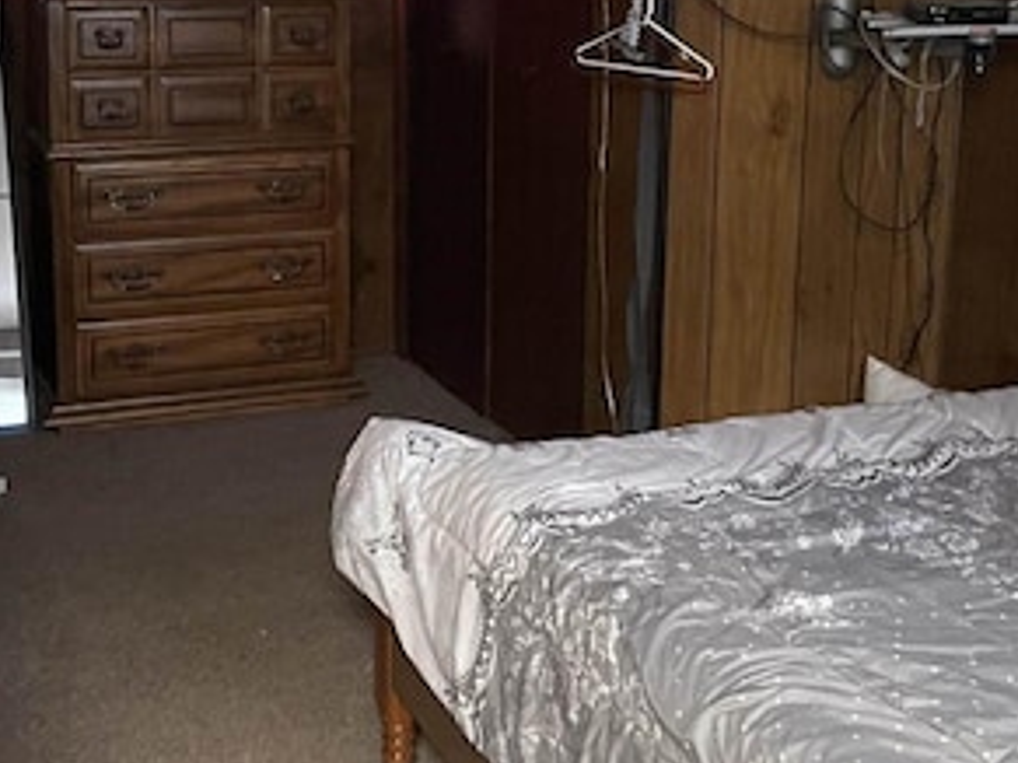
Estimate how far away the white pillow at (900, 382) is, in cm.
304.2
